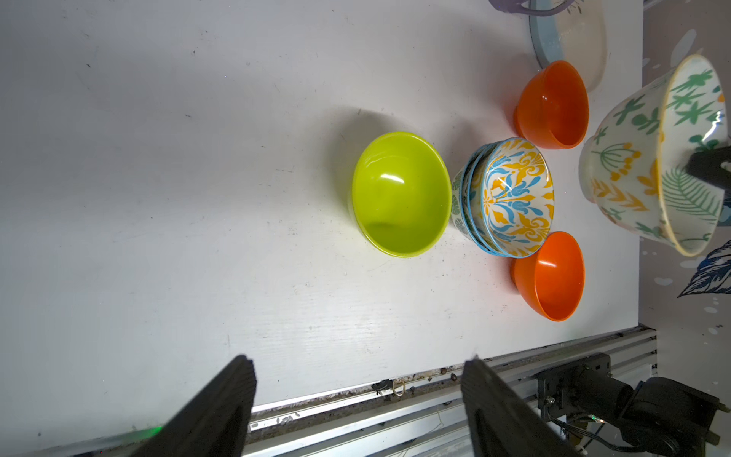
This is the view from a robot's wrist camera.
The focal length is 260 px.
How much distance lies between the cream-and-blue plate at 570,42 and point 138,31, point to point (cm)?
I get 59.5 cm.
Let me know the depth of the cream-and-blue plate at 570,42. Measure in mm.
Roughly 432 mm from the viewpoint.
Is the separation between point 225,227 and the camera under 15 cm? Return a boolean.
False
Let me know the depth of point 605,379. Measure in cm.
Close to 40.4 cm.
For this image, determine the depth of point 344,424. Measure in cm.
I'd say 27.3 cm.
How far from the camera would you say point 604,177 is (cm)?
Maybe 21.5 cm.
